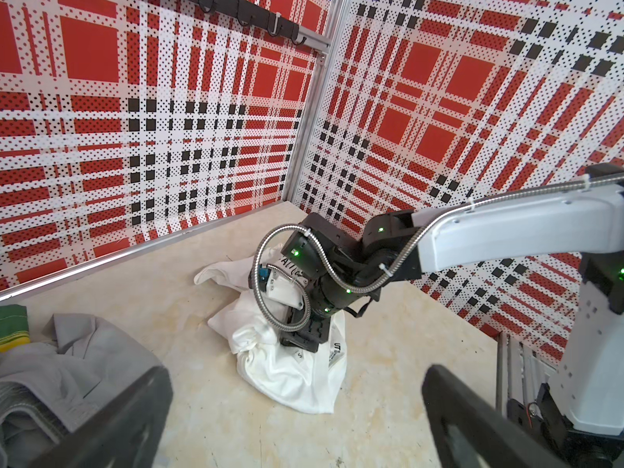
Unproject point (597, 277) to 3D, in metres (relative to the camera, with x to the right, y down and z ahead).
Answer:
(0.329, 0.047, 0.325)

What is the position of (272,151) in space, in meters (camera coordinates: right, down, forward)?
(-0.125, -0.236, 0.796)

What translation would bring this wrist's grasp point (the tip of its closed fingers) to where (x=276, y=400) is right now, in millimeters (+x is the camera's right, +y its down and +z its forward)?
(-48, 187, 305)

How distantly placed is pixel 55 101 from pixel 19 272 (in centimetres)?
28.9

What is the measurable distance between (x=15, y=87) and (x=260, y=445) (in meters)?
0.546

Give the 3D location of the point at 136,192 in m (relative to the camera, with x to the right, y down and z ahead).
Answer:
(-0.370, -0.081, 0.527)

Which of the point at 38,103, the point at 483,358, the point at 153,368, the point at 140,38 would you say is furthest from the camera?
the point at 483,358

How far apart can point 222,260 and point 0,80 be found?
1.377 feet

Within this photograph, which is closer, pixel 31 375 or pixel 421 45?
pixel 31 375

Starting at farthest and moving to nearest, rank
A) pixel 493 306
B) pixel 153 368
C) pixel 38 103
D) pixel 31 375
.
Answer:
pixel 493 306 → pixel 38 103 → pixel 31 375 → pixel 153 368

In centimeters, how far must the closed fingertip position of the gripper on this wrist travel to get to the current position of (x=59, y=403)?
27.4

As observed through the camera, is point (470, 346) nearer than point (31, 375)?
No

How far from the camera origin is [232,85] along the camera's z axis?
22.50 inches

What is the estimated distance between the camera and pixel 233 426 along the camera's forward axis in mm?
358

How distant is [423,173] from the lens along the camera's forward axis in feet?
2.362

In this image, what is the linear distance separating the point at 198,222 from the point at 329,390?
503 mm

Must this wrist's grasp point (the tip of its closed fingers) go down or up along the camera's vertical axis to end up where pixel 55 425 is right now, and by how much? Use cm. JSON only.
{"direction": "down", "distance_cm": 11.2}

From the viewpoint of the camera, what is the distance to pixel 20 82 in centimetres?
31.5

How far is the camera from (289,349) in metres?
0.441

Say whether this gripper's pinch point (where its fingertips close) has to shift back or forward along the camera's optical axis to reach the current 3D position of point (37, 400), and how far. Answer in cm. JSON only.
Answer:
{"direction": "forward", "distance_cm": 12.9}

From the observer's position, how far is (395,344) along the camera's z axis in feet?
1.860

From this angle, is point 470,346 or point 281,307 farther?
point 470,346

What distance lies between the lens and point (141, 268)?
50.8cm

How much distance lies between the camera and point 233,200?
774 mm

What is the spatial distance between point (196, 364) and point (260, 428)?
5.22 inches

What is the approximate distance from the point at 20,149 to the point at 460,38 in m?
0.840

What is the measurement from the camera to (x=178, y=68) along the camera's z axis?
46.1cm
